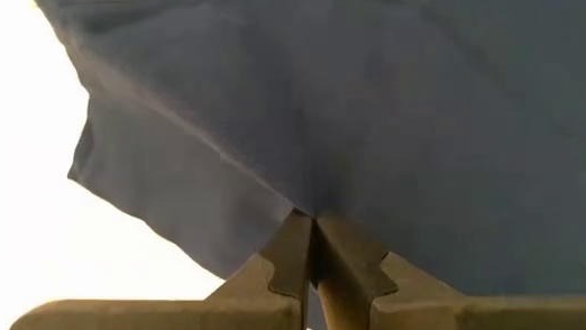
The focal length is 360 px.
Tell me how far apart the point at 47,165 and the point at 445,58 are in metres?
0.209

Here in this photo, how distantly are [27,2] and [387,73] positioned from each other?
20.0 cm

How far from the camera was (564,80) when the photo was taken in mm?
146

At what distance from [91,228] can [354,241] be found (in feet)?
0.560

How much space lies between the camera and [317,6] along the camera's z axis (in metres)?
0.145

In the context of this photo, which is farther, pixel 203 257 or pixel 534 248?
pixel 203 257

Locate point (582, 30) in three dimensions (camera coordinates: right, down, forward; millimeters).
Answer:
(112, -52, 145)

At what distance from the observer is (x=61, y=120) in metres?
0.194

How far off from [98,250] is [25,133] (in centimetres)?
7.9

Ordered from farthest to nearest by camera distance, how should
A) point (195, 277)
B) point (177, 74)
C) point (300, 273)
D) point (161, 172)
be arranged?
1. point (195, 277)
2. point (161, 172)
3. point (177, 74)
4. point (300, 273)

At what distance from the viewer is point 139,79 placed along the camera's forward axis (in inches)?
5.69

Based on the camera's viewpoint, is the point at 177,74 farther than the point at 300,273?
Yes

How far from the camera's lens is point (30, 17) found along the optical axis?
7.63 inches

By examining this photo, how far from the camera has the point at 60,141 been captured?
0.639 ft

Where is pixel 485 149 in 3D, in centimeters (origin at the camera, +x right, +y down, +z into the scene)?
(7.6, -0.6, 14.6)

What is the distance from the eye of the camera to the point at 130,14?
0.496 ft

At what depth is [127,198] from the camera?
180mm

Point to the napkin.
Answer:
[301,204]
